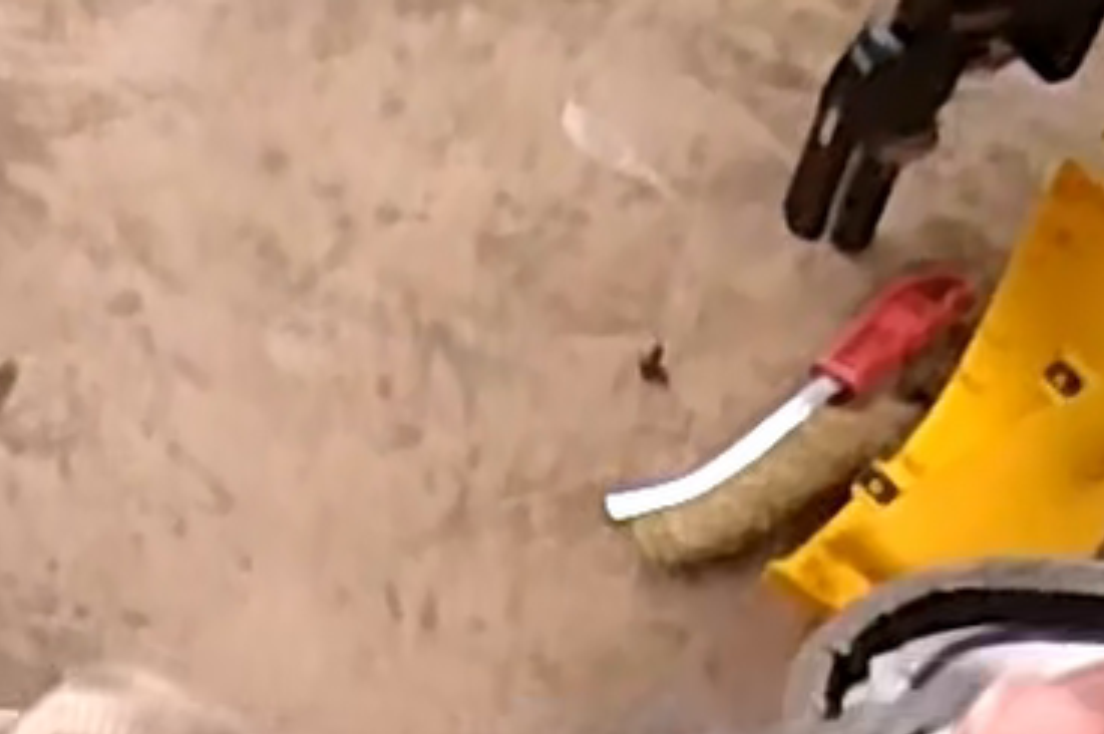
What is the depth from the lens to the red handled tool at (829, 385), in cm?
102.8
